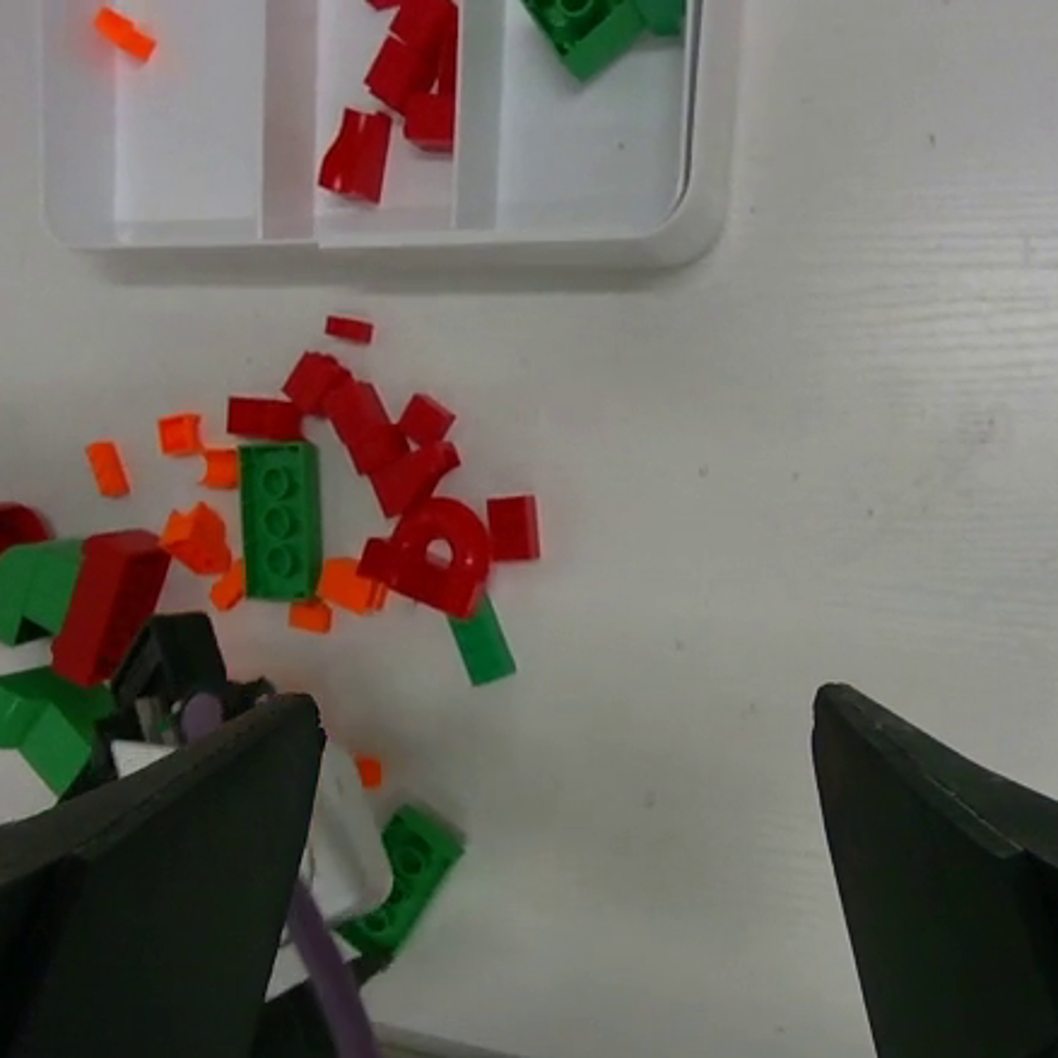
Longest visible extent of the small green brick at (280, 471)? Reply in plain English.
Roughly 0.063 metres at its longest.

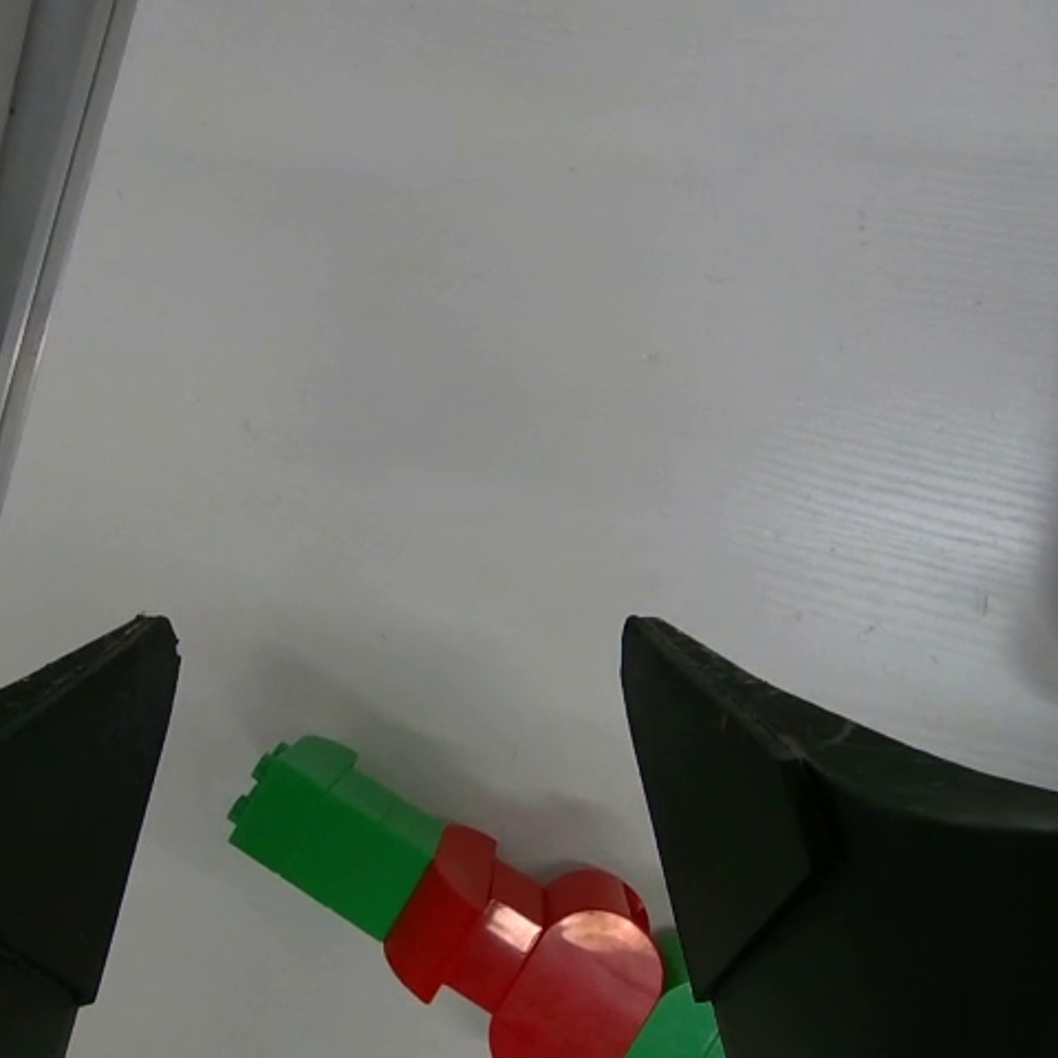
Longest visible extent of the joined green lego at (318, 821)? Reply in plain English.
Roughly 0.061 metres at its longest.

